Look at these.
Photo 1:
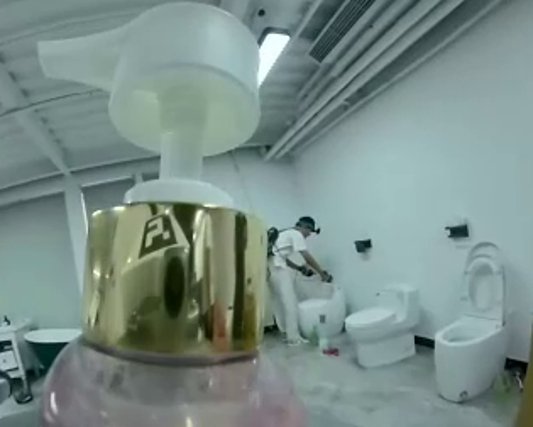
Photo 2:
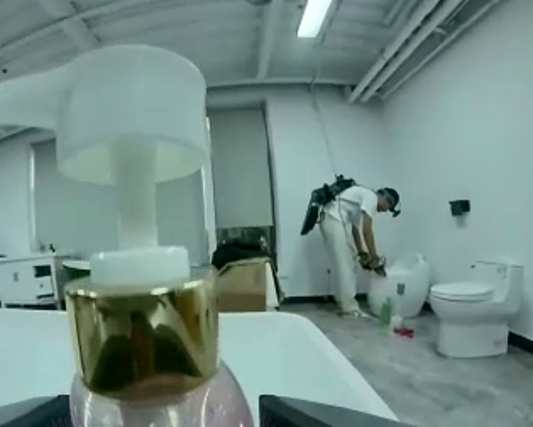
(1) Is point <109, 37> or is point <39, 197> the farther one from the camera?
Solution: Point <39, 197>.
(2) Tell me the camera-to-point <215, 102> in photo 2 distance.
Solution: Approximately 10.2 feet.
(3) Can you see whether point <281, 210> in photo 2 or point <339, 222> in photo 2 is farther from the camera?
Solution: Point <281, 210> in photo 2.
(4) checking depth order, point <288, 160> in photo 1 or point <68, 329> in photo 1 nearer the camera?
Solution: Point <68, 329> in photo 1.
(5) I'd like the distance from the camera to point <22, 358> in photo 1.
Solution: Approximately 5.4 feet.
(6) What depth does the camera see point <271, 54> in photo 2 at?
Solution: Approximately 9.2 feet.
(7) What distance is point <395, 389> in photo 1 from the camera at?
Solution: Approximately 5.5 feet.
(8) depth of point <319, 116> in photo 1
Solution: Approximately 9.5 feet.
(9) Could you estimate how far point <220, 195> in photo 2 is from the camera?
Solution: Approximately 10.2 feet.
